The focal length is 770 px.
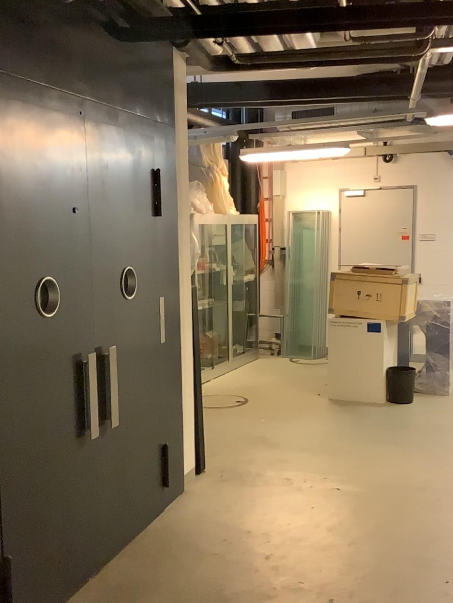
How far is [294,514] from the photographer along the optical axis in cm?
491

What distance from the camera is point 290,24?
11.4 feet

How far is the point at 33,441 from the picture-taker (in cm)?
361

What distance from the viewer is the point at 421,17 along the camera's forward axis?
11.1 feet

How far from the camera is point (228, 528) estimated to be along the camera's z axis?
15.5ft

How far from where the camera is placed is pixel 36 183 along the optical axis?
3559 millimetres

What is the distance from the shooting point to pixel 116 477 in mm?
4444

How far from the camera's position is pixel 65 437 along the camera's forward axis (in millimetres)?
3894

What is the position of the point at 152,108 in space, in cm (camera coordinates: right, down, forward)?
(-22, -57, 229)

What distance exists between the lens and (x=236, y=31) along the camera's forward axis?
3.54 metres

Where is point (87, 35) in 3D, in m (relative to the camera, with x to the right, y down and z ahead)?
(-0.41, -0.79, 2.34)

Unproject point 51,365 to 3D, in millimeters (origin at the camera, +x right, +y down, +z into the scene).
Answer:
(-849, 310, 3756)

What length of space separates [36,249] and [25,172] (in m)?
0.35
